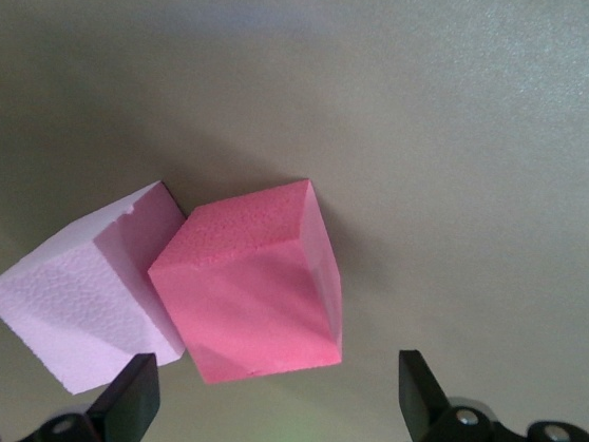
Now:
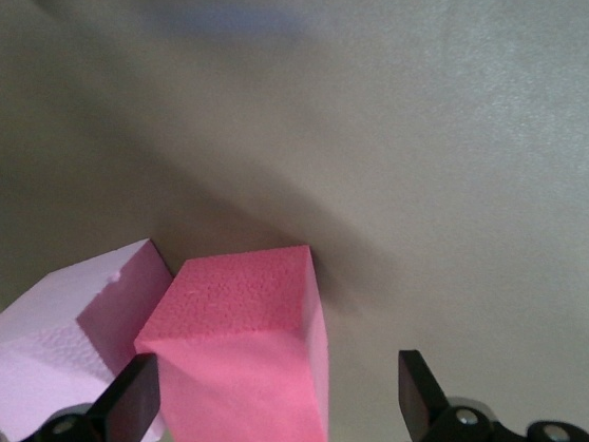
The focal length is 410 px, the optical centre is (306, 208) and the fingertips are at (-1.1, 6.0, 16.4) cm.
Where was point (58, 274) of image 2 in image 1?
[79, 220]
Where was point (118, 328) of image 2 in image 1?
[134, 255]
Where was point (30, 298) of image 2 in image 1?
[52, 239]
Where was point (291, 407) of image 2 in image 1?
[303, 324]
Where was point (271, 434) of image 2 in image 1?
[287, 352]
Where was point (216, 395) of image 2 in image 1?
[229, 314]
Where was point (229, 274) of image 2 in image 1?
[234, 211]
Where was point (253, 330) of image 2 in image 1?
[255, 247]
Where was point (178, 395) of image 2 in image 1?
[193, 314]
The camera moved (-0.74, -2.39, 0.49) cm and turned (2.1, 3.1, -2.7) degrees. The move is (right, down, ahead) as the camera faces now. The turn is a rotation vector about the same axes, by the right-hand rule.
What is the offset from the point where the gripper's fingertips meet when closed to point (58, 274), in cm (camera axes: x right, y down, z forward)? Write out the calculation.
Match in image 1: (79, 220)
Lens distortion: small
Without the rotation = (79, 220) rotated by (-2.1, -3.1, 2.7) degrees = (48, 224)
Disparity in y = 224 − 274 = -50 px
Pixels from centre = 224 − 208 = 16 px
Depth = (focal length × move down − pixels from centre × move ahead) ÷ disparity = (410 × (-2.39) − 16 × 0.49) ÷ (-50) = (-979.9 − 7.84) ÷ (-50) = -987.74 ÷ (-50) = 19.8 cm
Right of the camera = (x − centre x) × depth ÷ focal length = (58 − 306) × 19.8 ÷ 410 = -12.0 cm
Down from the camera = (y − centre y) × depth ÷ focal length = (274 − 208) × 19.8 ÷ 410 = 3.2 cm
From the fingertips = (right, down, depth) − fingertips = (-12.0, 3.2, 19.8) − (-1.1, 6.0, 16.4) = (-10.9, -2.8, 3.4) cm
Between the fingers? no
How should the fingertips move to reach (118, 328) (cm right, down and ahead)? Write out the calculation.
Match in image 1: (134, 255)
Lens distortion: small
Without the rotation = (134, 255) rotated by (-2.1, -3.1, 2.7) degrees = (104, 263)
Disparity in y = 263 − 328 = -65 px
Pixels from centre = 263 − 208 = 55 px
Depth = (focal length × move down − pixels from centre × move ahead) ÷ disparity = (410 × (-2.39) − 55 × 0.49) ÷ (-65) = (-979.9 − 26.95) ÷ (-65) = -1006.85 ÷ (-65) = 15.5 cm
Right of the camera = (x − centre x) × depth ÷ focal length = (118 − 306) × 15.5 ÷ 410 = -7.1 cm
Down from the camera = (y − centre y) × depth ÷ focal length = (328 − 208) × 15.5 ÷ 410 = 4.5 cm
From the fingertips = (right, down, depth) − fingertips = (-7.1, 4.5, 15.5) − (-1.1, 6.0, 16.4) = (-6.0, -1.5, -0.9) cm
Between the fingers? no
